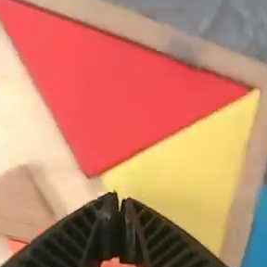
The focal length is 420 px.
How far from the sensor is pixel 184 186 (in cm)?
14.8

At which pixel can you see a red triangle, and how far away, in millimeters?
[105, 94], 145 millimeters

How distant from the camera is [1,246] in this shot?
0.477 feet

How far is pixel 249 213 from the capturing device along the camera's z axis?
0.497 feet

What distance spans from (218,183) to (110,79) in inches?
2.10

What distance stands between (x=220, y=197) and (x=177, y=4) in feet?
0.24

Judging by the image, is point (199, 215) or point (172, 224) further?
point (199, 215)

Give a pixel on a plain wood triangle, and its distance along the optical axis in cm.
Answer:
(3, 203), 14.3 cm

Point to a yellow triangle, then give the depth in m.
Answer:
(193, 172), 0.148 m

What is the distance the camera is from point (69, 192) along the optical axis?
0.15 m

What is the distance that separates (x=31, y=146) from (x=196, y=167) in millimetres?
59

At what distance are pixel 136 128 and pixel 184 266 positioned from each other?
0.06 m

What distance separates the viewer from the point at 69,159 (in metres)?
0.15

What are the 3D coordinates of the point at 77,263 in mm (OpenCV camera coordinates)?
(-13, 30, 97)

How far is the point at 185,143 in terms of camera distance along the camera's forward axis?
0.487ft

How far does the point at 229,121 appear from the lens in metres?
0.15

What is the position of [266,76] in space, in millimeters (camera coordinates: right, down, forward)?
(50, -21, 155)

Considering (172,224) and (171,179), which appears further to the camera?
(171,179)

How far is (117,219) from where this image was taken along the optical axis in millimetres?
123
